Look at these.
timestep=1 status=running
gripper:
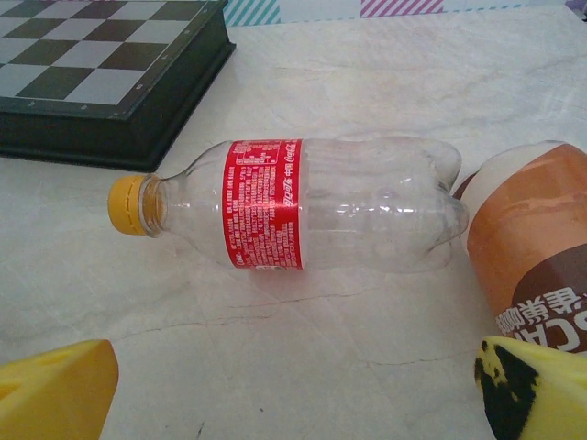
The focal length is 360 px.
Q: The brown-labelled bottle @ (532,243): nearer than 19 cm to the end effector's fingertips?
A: Yes
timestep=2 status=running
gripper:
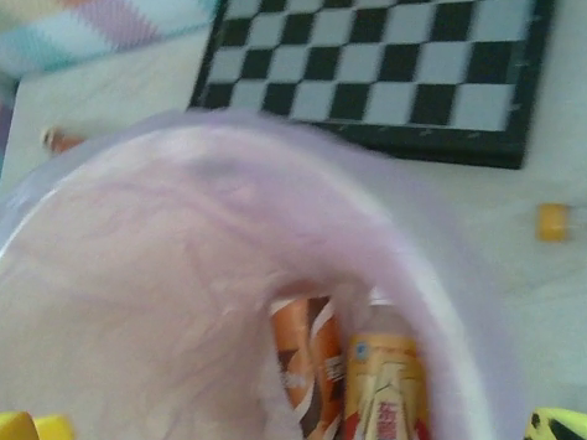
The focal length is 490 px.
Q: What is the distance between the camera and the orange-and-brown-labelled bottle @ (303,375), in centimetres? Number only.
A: 41.6
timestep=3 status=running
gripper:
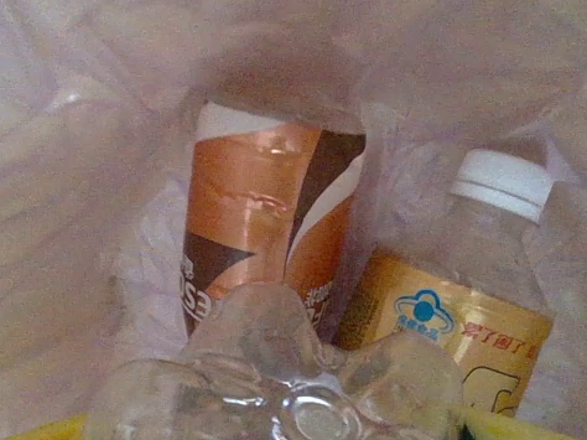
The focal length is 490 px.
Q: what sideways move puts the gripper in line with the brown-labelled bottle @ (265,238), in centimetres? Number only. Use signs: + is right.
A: -0.4
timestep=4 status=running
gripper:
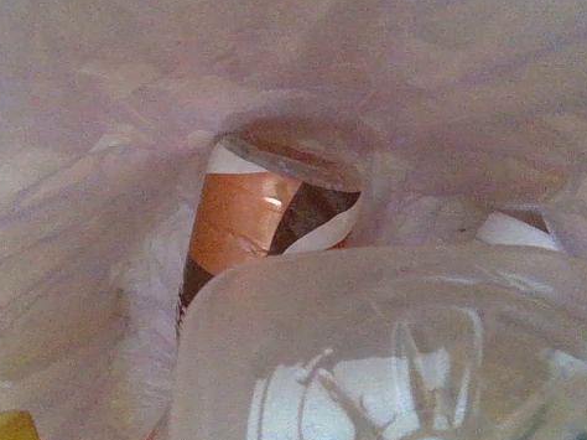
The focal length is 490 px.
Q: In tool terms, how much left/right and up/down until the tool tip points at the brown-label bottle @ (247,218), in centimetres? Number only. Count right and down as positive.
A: (-1.0, -0.9)
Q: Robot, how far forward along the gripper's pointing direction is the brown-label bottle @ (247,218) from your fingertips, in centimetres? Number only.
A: 8.7
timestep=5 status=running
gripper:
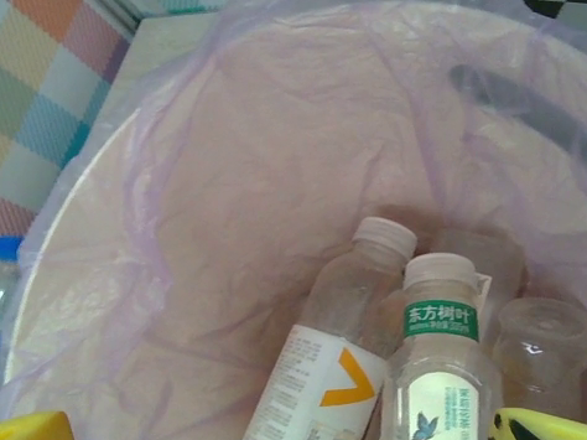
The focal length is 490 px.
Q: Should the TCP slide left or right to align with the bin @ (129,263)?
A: left
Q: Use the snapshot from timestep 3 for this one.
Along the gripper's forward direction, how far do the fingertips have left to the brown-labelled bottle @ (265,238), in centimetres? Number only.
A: 7.2
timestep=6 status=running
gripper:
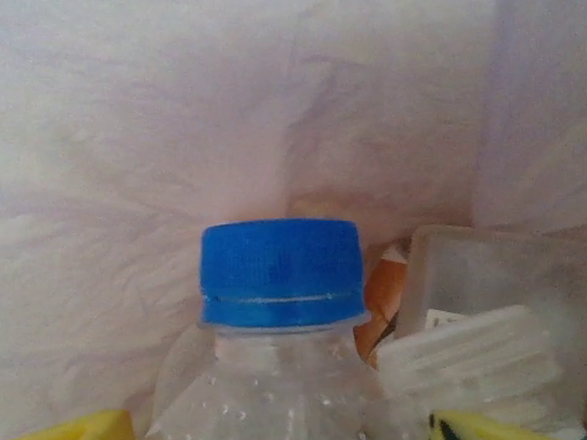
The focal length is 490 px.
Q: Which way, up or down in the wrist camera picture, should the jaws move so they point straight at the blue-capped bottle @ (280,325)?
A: up
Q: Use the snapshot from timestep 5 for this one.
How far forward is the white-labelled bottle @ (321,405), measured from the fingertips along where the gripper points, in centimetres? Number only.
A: 14.3
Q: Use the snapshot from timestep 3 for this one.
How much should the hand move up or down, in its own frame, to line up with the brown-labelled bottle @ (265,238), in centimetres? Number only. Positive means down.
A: -0.8
